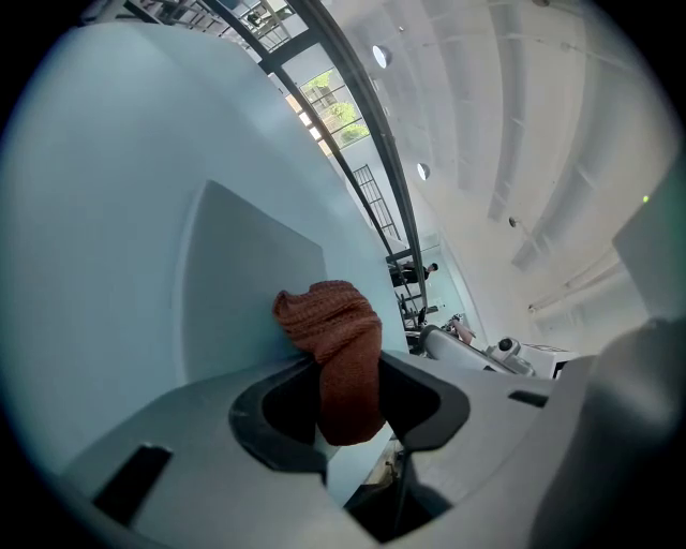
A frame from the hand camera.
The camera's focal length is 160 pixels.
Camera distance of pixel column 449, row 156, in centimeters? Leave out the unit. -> 354.4
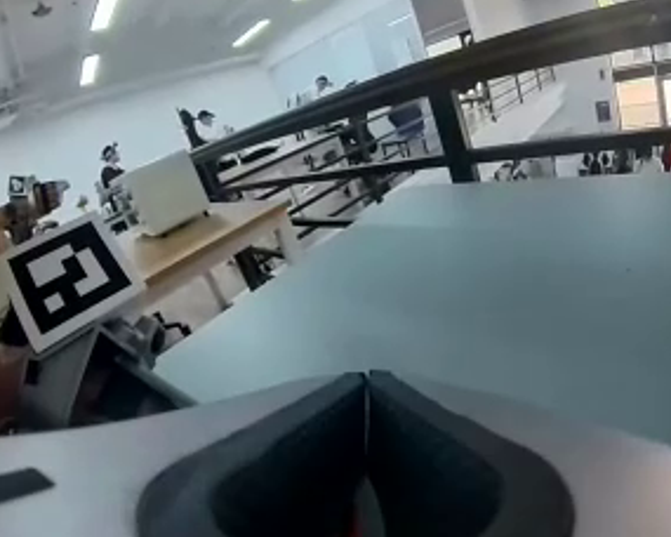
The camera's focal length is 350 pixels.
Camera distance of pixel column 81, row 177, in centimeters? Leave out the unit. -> 480.8
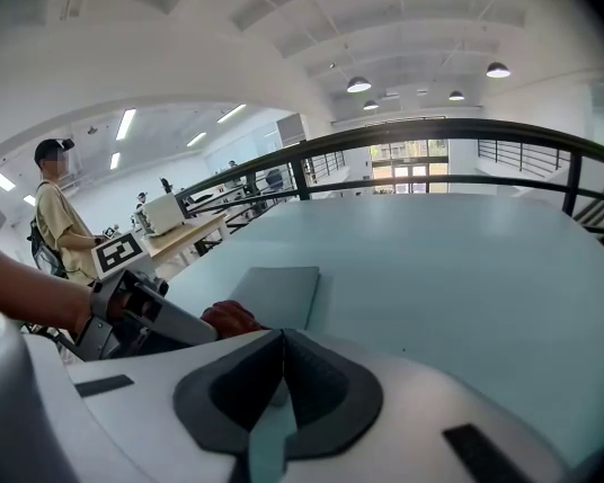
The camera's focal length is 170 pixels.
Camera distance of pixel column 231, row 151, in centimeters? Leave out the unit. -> 504.5
